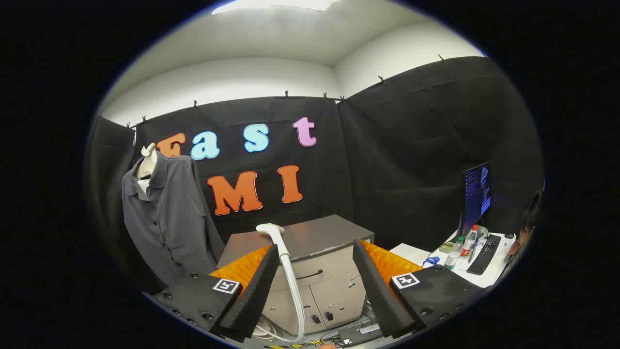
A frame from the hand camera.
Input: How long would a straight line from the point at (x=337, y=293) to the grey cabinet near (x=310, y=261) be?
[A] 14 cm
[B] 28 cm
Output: B
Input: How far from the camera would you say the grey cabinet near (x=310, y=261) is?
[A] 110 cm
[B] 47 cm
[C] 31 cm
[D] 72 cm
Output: B
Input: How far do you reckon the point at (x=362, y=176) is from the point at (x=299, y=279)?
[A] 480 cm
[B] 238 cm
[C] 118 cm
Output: C
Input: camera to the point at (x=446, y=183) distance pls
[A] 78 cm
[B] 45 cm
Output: A
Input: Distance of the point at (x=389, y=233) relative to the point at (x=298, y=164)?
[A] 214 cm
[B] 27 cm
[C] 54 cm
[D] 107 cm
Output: D
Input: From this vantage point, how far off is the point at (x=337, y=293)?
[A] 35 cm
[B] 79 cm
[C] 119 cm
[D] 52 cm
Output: D
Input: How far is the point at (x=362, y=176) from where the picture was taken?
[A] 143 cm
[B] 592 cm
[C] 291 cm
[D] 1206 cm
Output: A
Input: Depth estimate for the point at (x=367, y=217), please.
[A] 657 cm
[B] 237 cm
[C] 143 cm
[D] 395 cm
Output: C
